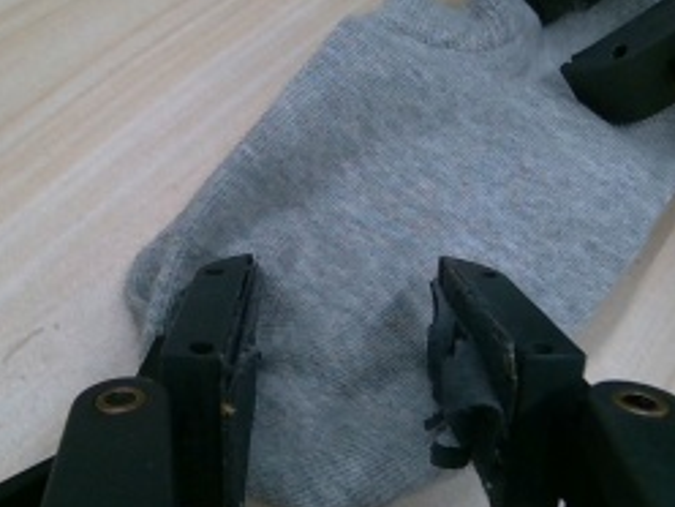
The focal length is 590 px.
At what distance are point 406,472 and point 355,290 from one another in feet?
0.10

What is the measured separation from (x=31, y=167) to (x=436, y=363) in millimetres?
99

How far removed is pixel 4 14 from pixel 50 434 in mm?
112

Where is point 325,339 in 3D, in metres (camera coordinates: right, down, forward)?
(-0.002, 0.014, 0.098)

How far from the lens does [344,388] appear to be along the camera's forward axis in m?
0.10

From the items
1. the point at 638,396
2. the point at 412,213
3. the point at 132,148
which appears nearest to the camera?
the point at 638,396

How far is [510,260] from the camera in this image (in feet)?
0.37

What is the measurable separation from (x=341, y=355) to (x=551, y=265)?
4.5 centimetres

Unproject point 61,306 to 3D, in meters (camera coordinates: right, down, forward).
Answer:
(-0.055, 0.011, 0.114)

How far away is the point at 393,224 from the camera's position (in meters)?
0.11

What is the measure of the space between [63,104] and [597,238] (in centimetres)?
12.2

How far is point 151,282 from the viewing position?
0.331 ft

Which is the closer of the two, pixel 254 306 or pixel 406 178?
pixel 254 306

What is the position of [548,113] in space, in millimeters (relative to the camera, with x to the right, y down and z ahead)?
(50, -33, 146)

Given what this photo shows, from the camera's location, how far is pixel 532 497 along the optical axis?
0.243 ft

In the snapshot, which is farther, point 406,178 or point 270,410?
point 406,178

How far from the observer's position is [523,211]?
120 mm

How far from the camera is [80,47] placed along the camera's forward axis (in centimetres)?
14.8

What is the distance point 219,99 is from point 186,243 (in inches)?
2.37

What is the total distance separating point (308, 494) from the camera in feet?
0.30

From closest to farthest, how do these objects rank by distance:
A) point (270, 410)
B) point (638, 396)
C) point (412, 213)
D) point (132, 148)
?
1. point (638, 396)
2. point (270, 410)
3. point (412, 213)
4. point (132, 148)

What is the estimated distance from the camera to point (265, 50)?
0.16 metres
